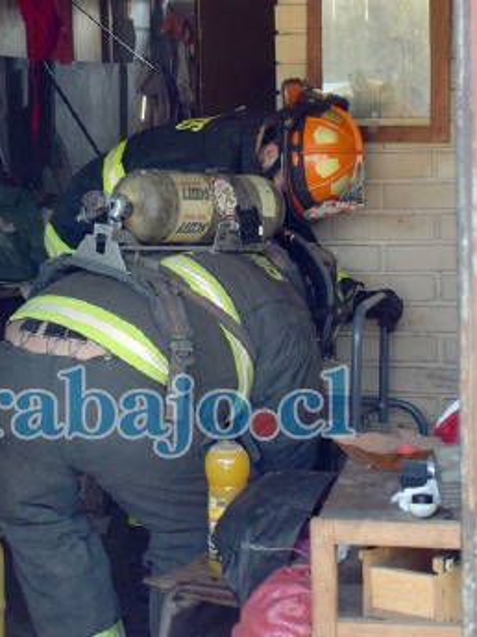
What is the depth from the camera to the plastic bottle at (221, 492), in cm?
469.5
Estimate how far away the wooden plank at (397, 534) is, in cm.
336.5
